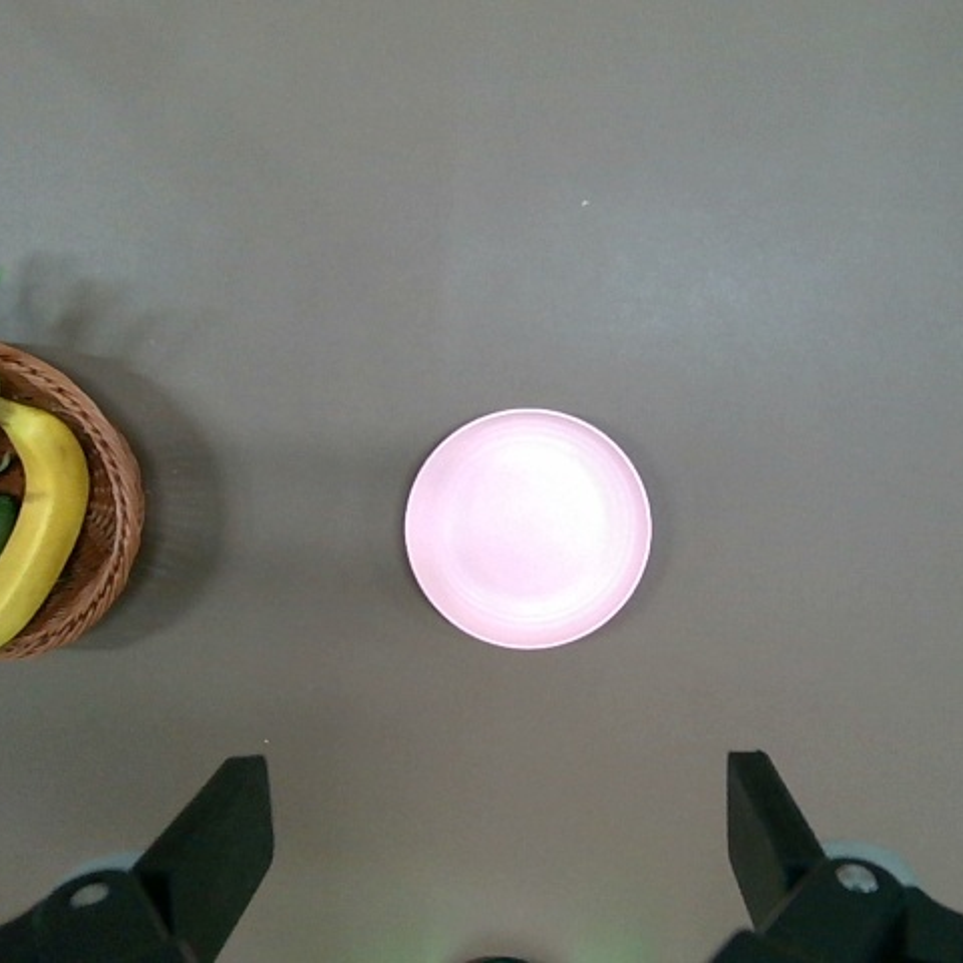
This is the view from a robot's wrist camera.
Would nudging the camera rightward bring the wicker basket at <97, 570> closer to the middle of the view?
no
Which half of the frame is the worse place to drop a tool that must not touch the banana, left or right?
left
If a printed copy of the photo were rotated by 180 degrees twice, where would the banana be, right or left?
left
